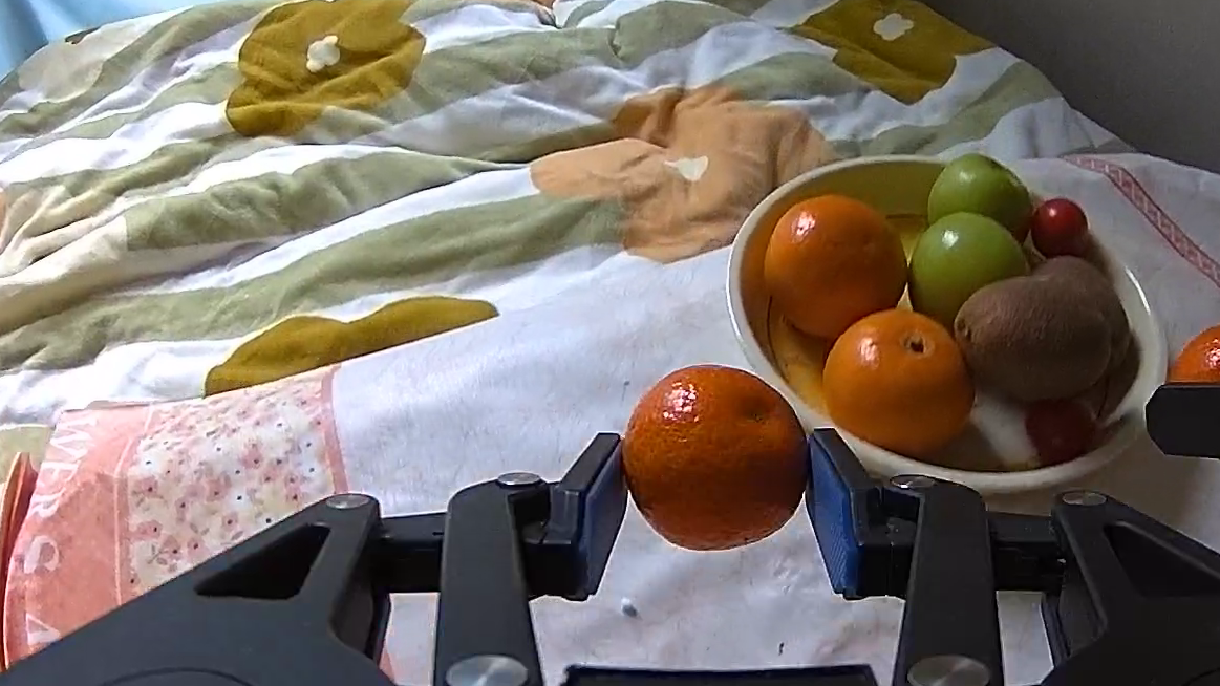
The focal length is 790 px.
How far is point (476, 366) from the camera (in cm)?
33.8
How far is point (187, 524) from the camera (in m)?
0.262
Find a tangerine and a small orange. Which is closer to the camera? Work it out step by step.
Tangerine: at (837, 253), depth ≈ 31.9 cm
Small orange: at (715, 447), depth ≈ 13.4 cm
Depths: 13.4 < 31.9
Closer to the camera: small orange
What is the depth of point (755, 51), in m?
0.854
